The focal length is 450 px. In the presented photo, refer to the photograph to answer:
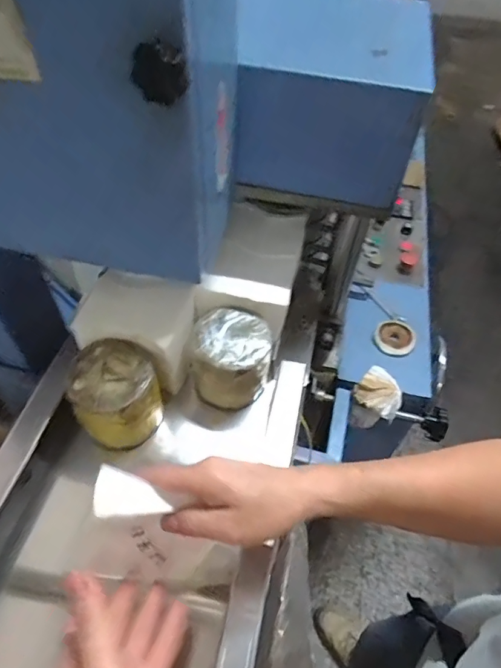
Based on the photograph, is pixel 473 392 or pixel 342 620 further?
pixel 473 392

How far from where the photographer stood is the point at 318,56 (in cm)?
79.9

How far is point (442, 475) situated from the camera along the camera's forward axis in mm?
373

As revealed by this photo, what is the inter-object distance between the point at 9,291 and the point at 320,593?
1.171m

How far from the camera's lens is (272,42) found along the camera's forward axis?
81.0 cm

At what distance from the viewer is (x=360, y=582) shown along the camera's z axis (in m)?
1.298

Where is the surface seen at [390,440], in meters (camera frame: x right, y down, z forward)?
(0.255, 0.194, 0.826)

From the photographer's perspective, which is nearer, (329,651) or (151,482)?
(151,482)

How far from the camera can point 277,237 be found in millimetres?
615

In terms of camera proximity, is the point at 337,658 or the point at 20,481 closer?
the point at 20,481

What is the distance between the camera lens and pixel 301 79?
453mm

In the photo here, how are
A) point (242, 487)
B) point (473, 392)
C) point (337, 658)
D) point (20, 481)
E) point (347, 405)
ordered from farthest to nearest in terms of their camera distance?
1. point (473, 392)
2. point (337, 658)
3. point (347, 405)
4. point (20, 481)
5. point (242, 487)

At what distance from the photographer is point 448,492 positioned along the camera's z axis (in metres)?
0.365

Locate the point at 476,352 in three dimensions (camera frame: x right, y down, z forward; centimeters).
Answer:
(93.0, 7.6, 186.7)

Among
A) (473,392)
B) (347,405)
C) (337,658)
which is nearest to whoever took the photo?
(347,405)

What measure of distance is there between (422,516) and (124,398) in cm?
30.9

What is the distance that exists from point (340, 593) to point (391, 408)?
31.98 inches

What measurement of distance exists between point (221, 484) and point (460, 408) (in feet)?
5.901

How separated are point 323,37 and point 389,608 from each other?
1.376 meters

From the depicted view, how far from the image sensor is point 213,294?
55.6cm

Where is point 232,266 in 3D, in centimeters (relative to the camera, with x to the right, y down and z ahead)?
(-2.2, -8.5, 57.1)

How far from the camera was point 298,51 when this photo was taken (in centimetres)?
80.5

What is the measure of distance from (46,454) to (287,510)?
12.96 inches
